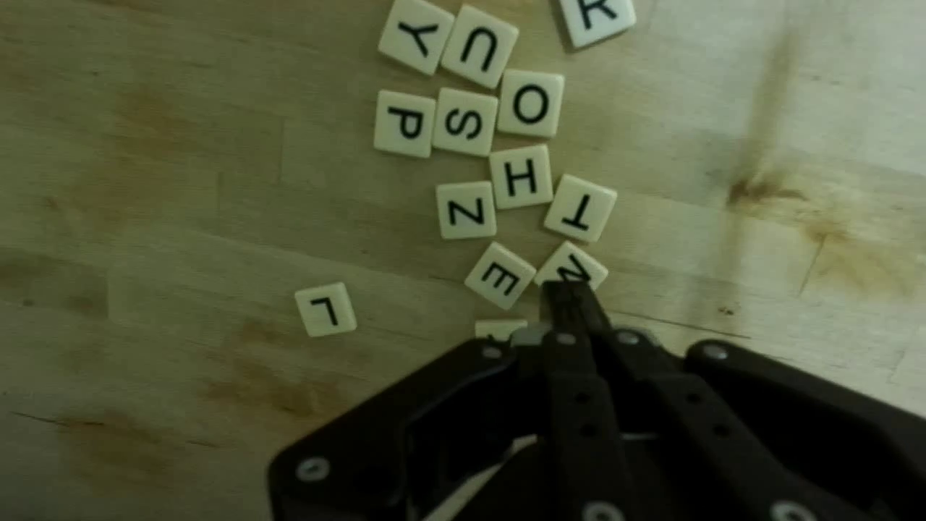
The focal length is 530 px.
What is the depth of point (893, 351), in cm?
18.3
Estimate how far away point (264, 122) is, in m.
0.18
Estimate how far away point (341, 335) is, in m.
0.20
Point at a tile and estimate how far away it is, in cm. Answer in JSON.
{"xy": [483, 35], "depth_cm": 15.8}
